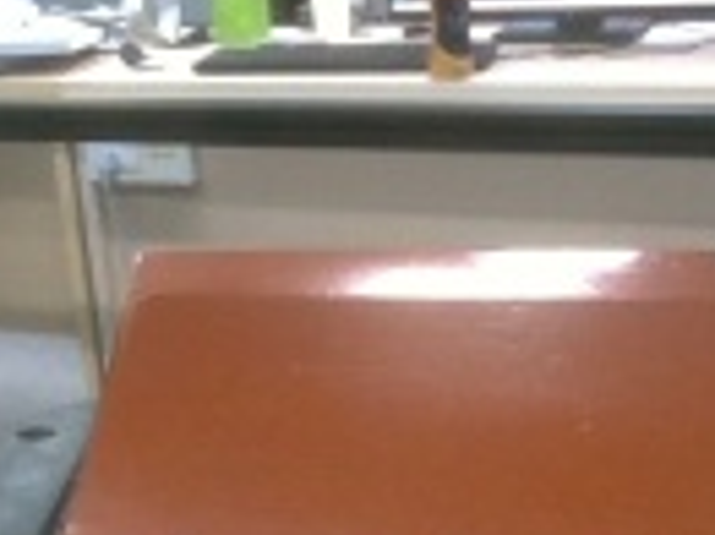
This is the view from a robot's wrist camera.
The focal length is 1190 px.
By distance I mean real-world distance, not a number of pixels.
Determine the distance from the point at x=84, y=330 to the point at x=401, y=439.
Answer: About 6.0 feet
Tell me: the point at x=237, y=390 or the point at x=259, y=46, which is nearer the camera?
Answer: The point at x=237, y=390
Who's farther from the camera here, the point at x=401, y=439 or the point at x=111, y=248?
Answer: The point at x=111, y=248
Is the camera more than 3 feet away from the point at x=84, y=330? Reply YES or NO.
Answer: YES
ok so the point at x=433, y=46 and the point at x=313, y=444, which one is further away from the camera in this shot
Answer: The point at x=433, y=46
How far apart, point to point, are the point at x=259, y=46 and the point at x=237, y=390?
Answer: About 5.9 feet
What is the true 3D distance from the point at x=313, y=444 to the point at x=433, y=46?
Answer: About 5.0 feet
